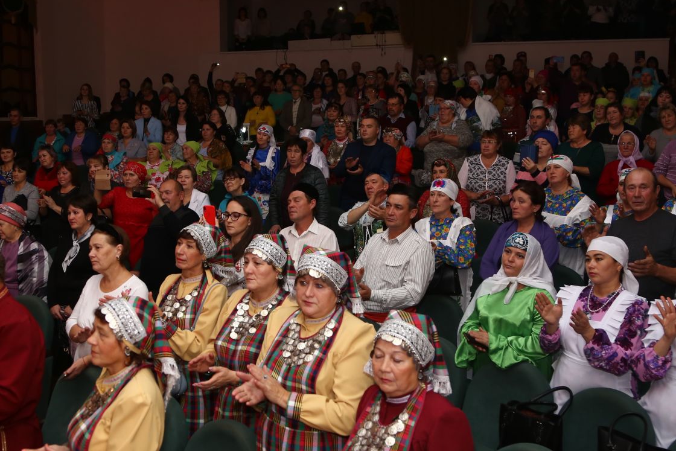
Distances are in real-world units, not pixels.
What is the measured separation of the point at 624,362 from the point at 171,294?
1889mm

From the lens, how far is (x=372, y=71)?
13.1 meters

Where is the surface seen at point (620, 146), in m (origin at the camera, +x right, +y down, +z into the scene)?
(2.13, -0.60, 5.95)

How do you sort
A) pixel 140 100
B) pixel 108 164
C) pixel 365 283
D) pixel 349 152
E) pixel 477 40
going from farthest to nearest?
pixel 477 40, pixel 140 100, pixel 108 164, pixel 349 152, pixel 365 283

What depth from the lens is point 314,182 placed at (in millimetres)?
5085

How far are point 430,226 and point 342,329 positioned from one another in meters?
2.02

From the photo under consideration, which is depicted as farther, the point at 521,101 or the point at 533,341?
the point at 521,101

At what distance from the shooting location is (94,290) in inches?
135

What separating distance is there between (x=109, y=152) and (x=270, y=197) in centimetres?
386

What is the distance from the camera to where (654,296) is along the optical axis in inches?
150

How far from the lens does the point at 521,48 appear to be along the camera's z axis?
13189 mm

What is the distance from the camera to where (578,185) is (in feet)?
17.4

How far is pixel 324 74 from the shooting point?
12.6m

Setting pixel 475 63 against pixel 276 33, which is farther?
pixel 276 33

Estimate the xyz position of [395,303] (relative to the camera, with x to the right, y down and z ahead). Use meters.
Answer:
(0.28, 0.39, 3.82)

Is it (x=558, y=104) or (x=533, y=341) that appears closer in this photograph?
(x=533, y=341)

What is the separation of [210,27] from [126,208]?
10379 mm

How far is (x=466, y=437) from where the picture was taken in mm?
2125

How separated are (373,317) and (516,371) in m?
1.08

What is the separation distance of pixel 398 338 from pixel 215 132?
276 inches

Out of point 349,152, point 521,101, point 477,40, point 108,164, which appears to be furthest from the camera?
point 477,40

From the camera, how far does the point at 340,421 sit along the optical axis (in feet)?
7.88

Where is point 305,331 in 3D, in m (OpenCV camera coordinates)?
(-0.11, 0.36, 2.63)
